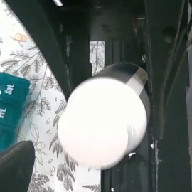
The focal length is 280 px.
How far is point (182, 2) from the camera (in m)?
0.138
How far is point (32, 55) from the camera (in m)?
0.351
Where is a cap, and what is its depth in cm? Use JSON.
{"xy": [103, 123], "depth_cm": 14.1}
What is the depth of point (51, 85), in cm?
35.0
